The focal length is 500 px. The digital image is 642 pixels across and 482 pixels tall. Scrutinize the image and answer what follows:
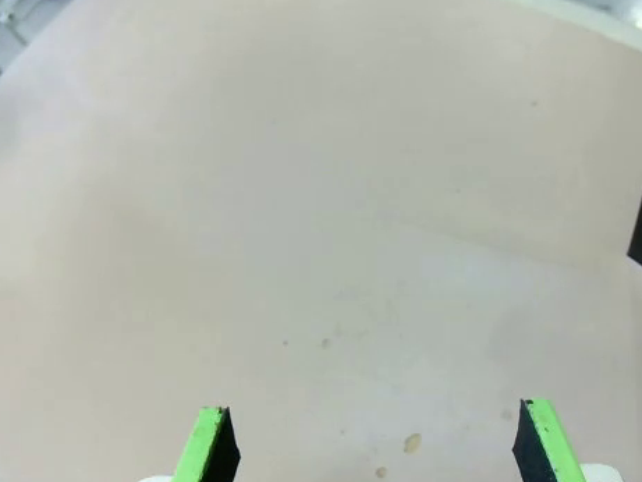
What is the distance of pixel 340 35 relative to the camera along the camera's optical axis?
43.4 cm

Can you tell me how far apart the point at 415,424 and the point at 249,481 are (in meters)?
0.102

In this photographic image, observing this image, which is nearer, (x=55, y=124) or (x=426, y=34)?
(x=426, y=34)

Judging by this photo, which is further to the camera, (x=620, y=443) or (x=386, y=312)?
(x=386, y=312)

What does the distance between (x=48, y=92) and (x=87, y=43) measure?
0.095 metres

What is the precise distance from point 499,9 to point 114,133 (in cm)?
39.2

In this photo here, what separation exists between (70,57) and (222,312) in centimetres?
57.2

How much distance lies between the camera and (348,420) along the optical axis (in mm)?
264

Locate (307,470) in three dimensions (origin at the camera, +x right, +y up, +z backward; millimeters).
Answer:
(-9, -125, -260)

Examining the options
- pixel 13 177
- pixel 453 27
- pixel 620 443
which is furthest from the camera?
pixel 13 177

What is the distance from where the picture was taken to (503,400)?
23.8 centimetres

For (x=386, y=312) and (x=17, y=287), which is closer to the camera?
(x=386, y=312)

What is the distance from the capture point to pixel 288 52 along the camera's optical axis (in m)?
0.449

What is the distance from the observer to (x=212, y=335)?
32.7 centimetres

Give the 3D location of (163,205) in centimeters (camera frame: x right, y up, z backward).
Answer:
(-13.1, 3.1, -40.9)

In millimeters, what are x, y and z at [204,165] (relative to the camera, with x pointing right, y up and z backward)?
(-97, 64, -413)

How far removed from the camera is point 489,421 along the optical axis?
0.235 m

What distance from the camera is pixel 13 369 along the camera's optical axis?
39.8cm

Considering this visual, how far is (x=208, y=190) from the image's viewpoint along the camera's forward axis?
39.6 cm

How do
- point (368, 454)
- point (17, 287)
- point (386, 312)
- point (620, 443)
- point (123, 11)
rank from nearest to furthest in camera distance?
1. point (620, 443)
2. point (368, 454)
3. point (386, 312)
4. point (17, 287)
5. point (123, 11)

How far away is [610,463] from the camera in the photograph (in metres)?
0.198

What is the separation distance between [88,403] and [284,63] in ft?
1.080

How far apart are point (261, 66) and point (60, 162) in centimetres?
26.0
